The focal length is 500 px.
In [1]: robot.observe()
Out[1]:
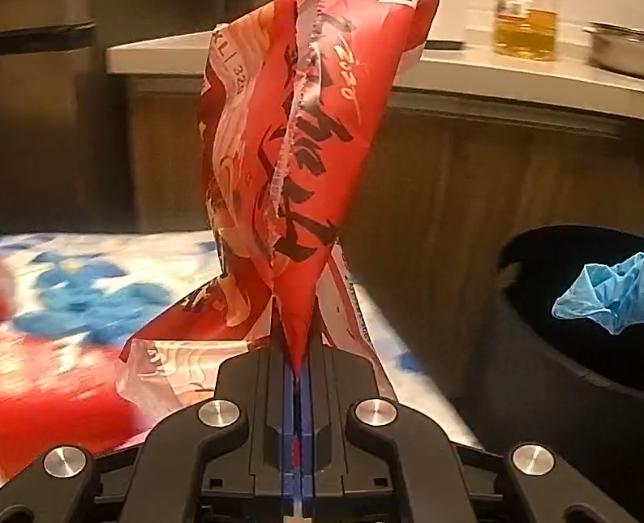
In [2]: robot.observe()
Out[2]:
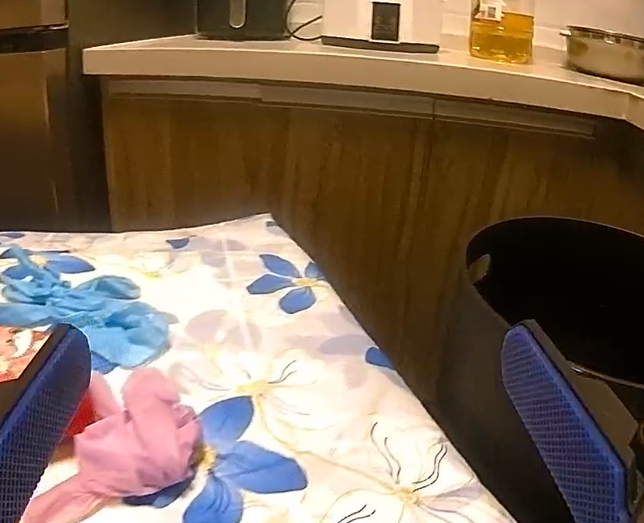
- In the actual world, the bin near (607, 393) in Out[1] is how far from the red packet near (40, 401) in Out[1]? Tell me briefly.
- I get 275 mm.
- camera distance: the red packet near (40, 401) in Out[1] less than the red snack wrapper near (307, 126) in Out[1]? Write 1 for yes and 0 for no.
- 0
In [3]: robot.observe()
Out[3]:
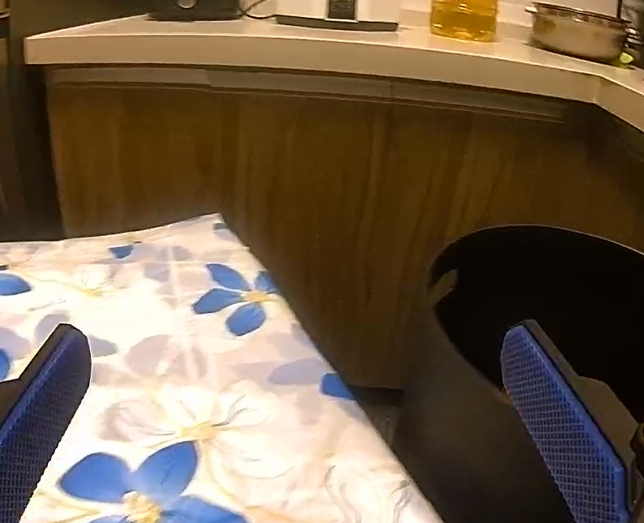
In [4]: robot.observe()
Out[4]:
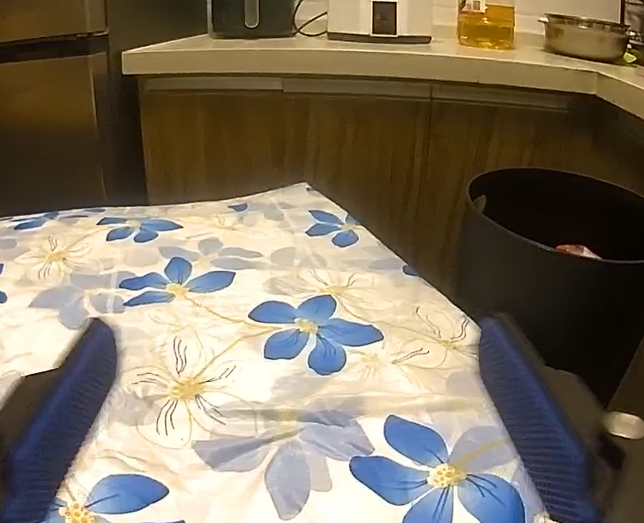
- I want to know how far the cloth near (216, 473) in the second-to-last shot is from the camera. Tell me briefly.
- The cloth near (216, 473) in the second-to-last shot sits about 248 mm away.
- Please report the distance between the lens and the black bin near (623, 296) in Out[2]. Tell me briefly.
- 382 mm, roughly.
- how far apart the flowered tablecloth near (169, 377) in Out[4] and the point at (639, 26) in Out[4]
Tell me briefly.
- approx 1542 mm
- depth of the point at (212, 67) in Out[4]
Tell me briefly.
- Close to 915 mm.
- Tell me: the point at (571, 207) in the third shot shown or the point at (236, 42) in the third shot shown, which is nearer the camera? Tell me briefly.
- It looks like the point at (236, 42) in the third shot shown is nearer.
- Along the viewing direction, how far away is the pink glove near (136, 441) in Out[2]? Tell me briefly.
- Maybe 212 mm.
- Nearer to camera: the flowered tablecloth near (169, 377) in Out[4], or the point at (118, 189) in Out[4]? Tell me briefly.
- Looks like the flowered tablecloth near (169, 377) in Out[4].
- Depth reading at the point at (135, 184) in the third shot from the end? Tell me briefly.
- Approximately 915 mm.
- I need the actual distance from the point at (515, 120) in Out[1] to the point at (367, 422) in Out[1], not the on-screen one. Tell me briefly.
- I get 792 mm.
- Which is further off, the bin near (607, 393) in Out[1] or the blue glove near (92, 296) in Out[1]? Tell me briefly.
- I'd go with the blue glove.
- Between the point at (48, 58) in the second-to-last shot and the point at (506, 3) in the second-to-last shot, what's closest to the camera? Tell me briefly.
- It's the point at (48, 58) in the second-to-last shot.
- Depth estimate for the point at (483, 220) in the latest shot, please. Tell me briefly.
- Roughly 407 mm from the viewpoint.
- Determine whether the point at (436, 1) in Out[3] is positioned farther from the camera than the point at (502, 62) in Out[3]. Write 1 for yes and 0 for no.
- 1
